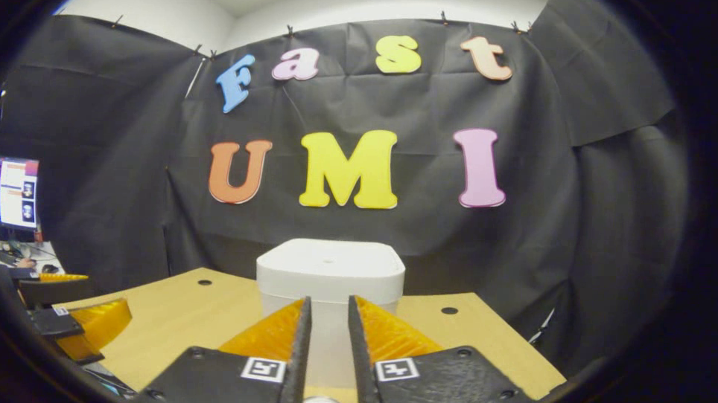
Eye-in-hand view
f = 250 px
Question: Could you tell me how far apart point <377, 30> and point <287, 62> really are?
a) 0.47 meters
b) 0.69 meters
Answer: a) 0.47 meters

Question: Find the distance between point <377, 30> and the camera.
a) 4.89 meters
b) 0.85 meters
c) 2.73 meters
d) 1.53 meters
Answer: b) 0.85 meters

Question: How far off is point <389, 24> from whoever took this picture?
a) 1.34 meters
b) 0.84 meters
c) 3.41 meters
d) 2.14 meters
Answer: b) 0.84 meters

